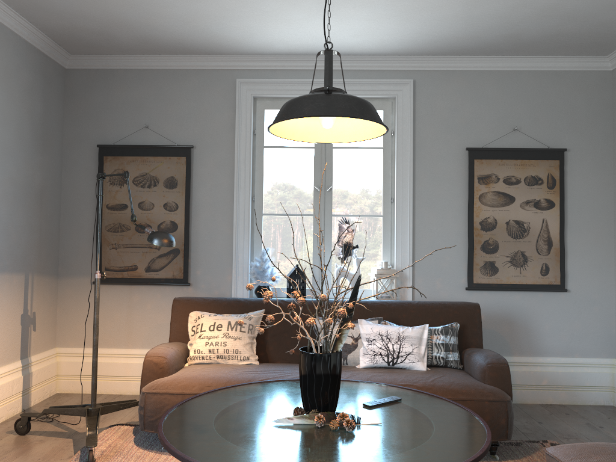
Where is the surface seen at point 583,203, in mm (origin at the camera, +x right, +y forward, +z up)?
(2201, 4258, 191)

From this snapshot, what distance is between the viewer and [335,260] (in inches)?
171

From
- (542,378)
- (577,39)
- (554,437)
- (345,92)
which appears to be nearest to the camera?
(345,92)

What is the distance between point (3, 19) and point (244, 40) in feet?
5.28

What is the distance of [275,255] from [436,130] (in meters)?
1.66

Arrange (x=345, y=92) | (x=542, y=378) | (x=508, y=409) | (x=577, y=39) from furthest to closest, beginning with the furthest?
(x=542, y=378)
(x=577, y=39)
(x=508, y=409)
(x=345, y=92)

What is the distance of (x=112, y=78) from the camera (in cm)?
442

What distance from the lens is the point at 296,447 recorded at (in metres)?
1.83

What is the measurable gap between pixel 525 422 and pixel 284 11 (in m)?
3.23

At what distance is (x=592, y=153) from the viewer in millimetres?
4272

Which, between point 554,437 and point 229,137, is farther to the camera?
point 229,137

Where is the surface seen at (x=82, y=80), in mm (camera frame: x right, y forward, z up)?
(-1869, 4427, 1217)

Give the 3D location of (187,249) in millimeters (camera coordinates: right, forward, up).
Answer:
(-972, 4298, -181)

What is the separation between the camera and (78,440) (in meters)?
3.22

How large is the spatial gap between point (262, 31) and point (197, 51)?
27.0 inches

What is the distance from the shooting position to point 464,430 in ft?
6.68

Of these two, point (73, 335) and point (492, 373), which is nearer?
point (492, 373)

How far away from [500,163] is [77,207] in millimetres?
3441

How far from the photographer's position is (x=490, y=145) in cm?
430

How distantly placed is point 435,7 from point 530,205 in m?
1.75

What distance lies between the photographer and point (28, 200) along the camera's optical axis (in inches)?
154

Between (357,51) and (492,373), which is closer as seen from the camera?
(492,373)

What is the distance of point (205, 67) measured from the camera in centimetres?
438
